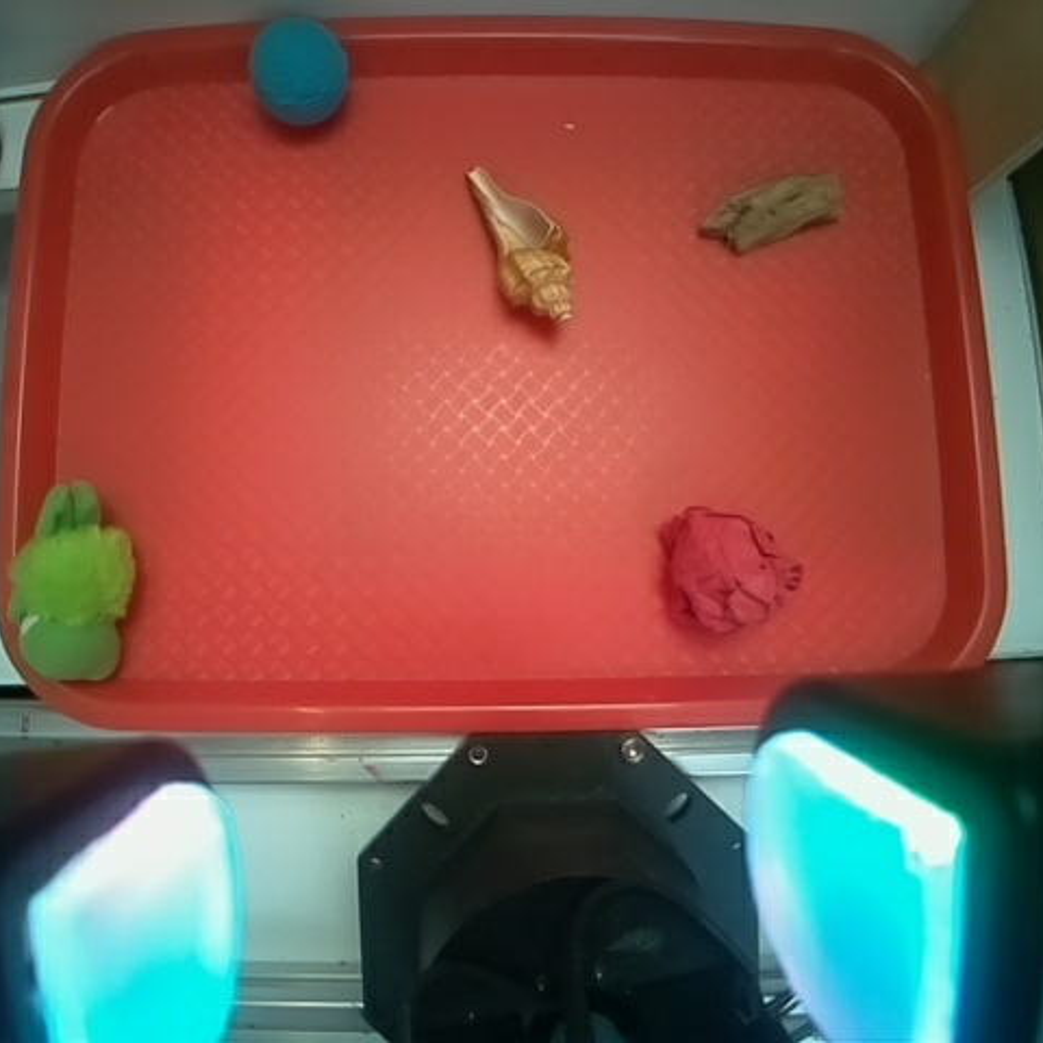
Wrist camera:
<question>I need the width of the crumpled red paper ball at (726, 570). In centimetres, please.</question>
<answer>approx. 5.3 cm</answer>
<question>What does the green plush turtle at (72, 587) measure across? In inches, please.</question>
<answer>approx. 1.8 in</answer>
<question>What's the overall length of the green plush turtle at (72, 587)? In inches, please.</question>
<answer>approx. 2.9 in</answer>
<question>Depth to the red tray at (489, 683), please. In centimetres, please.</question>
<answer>approx. 28.0 cm</answer>
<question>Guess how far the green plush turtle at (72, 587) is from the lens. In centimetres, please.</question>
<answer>approx. 25.4 cm</answer>
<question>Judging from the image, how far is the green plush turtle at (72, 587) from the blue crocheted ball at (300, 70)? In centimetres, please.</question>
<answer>approx. 21.7 cm</answer>
